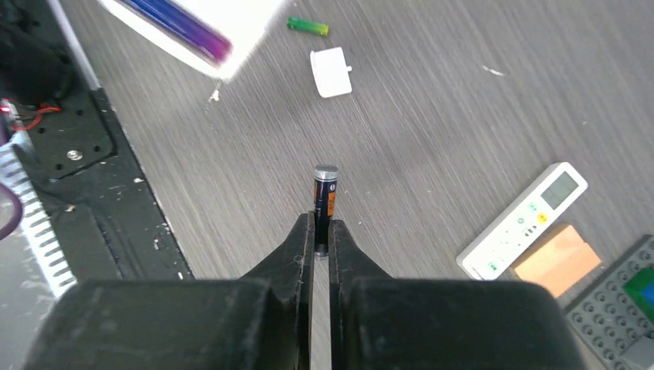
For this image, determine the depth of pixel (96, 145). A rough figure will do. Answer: About 33 cm
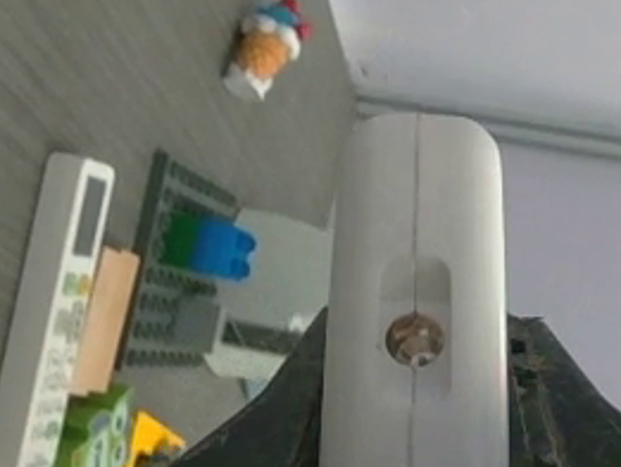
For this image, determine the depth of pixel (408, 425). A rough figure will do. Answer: About 10 cm
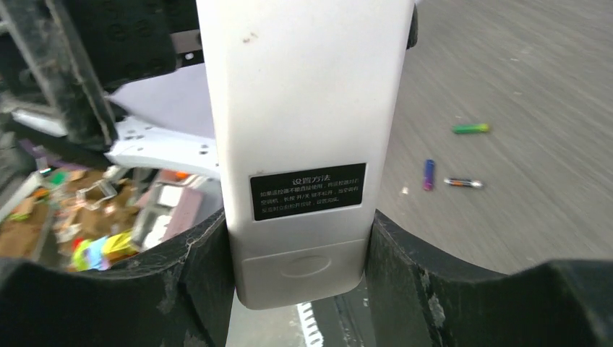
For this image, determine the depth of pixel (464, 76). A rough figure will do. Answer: About 46 cm
